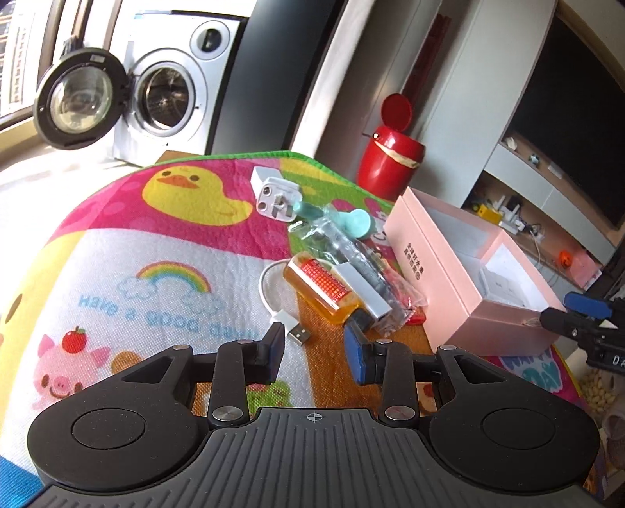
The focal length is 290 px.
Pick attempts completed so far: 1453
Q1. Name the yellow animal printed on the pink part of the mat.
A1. A duck

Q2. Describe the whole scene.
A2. A black gripper reaches over a colourful cartoon-printed mat holding an orange bottle, a white charger and cable, clear plastic packaging and a pink box. Behind the mat are a front-loading washing machine by a window, a red bin and a wall unit with a large dark screen.

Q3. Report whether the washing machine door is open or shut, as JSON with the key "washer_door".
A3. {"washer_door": "open"}

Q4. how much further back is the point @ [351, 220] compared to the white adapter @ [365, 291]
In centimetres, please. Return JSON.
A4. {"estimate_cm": 6.0}

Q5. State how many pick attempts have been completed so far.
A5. 1453 pick attempts

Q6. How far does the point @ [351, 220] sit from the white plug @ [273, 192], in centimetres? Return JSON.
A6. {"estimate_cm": 8.3}

